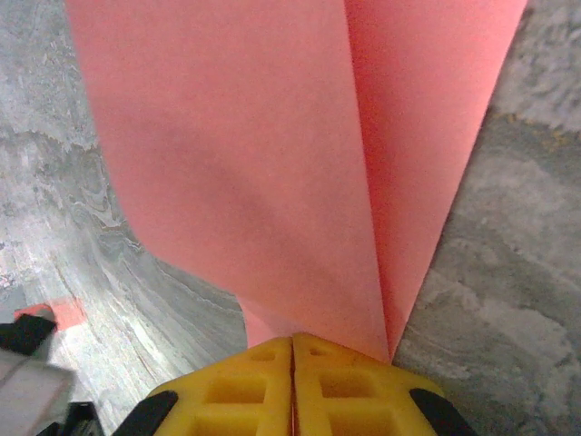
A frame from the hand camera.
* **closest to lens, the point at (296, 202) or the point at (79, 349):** point at (296, 202)
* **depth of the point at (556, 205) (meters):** 0.049
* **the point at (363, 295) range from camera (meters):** 0.075
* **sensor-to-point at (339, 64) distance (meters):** 0.066
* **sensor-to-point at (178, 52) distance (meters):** 0.102
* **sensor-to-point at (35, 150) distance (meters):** 0.279
